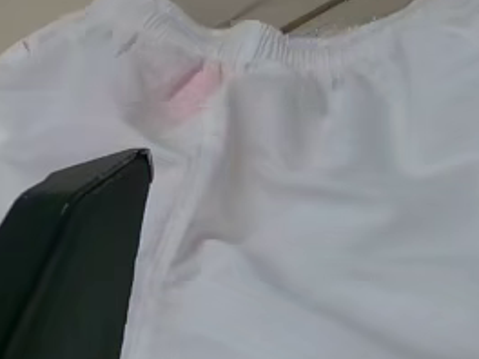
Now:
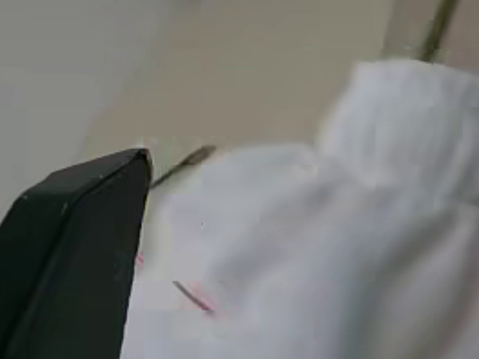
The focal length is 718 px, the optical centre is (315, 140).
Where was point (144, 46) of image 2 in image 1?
out of view
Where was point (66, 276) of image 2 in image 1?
on the gripper
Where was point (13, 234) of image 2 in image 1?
on the gripper
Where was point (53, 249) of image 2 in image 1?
on the gripper
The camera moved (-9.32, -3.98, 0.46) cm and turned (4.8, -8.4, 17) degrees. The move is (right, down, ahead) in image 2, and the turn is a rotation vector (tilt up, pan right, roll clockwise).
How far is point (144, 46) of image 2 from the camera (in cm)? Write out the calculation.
Match in image 1: out of view, so can't triangulate
Depth ≈ 88.0 cm
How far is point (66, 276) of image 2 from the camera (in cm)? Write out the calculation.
Match in image 1: it moves with the camera, so can't triangulate
Depth ≈ 7.0 cm
